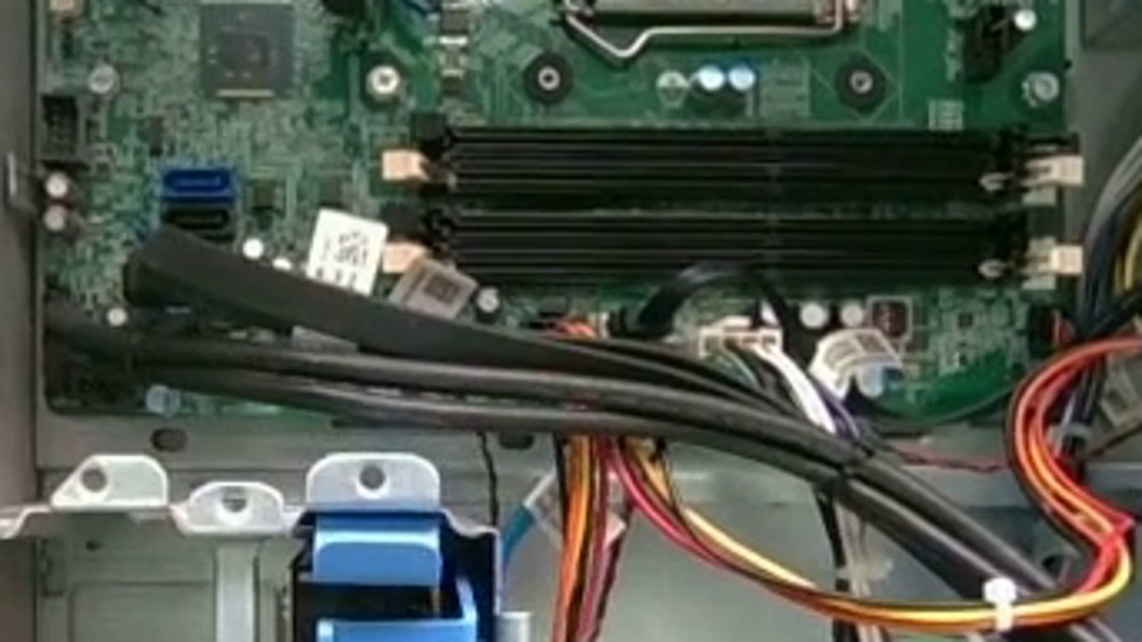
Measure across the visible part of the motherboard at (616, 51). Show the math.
Real span: about 24.6 cm
Edges: (41, 51), (1067, 51)
Apparent span = 1067 - 41 = 1026 px
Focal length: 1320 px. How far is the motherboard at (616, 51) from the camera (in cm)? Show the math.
Depth = focal length * real span / apparent span = 1320 * 24.6 / 1026 = 31.6 cm
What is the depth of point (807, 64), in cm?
31.3
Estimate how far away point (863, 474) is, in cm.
25.2
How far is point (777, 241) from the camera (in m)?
0.307
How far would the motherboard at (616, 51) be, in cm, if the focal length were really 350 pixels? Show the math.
Depth = focal length * real span / apparent span = 350 * 24.6 / 1026 = 8.4 cm
